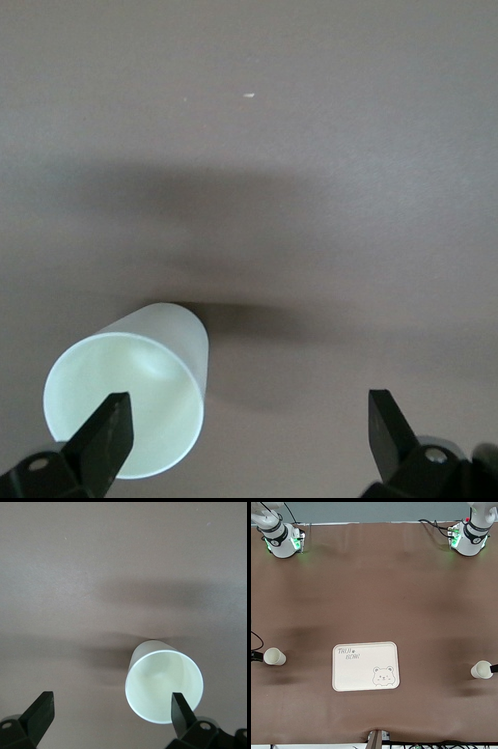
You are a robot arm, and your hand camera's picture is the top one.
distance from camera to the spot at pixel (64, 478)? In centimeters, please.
10.0 cm

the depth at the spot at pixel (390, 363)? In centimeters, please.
25.7 cm

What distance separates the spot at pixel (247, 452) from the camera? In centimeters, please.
27.6 cm

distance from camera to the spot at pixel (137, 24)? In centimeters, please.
24.0 cm

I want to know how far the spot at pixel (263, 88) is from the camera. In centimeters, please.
23.9 cm

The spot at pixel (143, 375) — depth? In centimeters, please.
26.7 cm

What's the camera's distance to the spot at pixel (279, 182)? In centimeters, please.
24.6 cm

